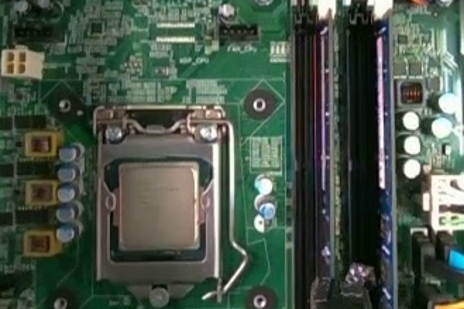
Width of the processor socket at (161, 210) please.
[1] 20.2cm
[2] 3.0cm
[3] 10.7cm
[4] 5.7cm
2
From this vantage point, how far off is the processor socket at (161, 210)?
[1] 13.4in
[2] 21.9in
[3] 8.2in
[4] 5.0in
3
